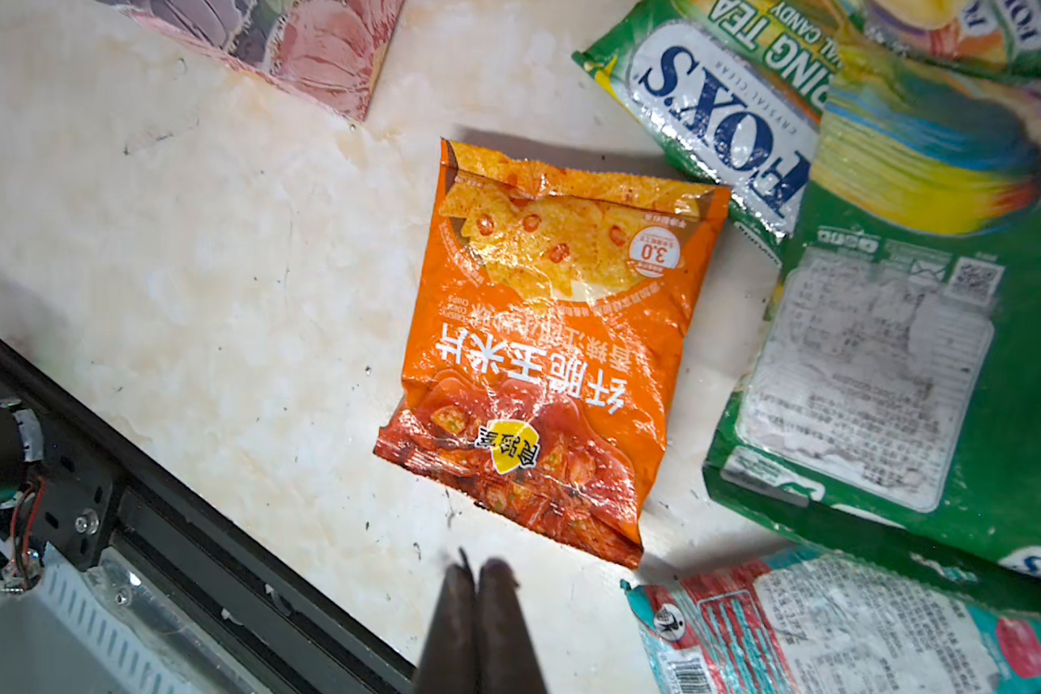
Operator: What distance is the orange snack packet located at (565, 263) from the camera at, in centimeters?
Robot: Depth: 23.4 cm.
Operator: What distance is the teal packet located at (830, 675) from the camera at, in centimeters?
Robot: Depth: 18.6 cm.
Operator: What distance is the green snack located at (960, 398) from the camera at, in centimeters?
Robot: Depth: 16.4 cm.
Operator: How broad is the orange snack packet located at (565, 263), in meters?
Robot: Probably around 0.122 m.
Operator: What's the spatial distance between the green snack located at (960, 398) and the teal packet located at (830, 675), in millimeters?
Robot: My estimate is 99 mm.
